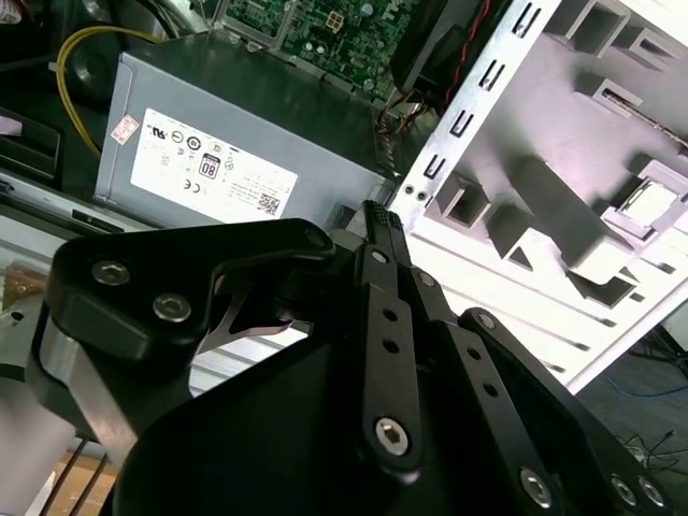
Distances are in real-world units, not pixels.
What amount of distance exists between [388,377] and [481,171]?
0.328m

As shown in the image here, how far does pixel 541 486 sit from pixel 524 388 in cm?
3.9

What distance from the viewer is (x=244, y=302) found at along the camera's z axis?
106 millimetres

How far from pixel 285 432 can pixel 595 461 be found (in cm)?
5.9

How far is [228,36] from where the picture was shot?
0.299 m

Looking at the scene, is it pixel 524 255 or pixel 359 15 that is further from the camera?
pixel 524 255

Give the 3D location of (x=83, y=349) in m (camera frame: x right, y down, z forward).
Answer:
(-0.045, 0.016, 0.072)

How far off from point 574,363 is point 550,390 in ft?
1.525

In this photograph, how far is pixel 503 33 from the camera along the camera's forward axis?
0.164 m

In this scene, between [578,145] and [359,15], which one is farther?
[578,145]

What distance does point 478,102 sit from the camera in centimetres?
17.8

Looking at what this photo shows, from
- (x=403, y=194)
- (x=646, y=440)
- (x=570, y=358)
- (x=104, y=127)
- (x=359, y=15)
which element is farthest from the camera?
(x=646, y=440)

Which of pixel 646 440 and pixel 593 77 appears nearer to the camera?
pixel 593 77

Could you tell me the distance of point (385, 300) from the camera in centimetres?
9.8

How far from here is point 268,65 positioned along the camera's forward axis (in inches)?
11.39

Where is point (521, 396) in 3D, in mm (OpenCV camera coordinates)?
(42, 33, 100)

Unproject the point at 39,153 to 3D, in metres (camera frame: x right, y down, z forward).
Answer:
(-0.155, -0.052, 0.215)

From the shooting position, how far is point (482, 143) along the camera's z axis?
0.355m

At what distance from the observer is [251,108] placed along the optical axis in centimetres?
20.4

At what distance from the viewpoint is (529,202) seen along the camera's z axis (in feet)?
1.105

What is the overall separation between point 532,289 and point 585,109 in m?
0.184

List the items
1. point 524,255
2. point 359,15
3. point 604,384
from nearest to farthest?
point 359,15
point 524,255
point 604,384
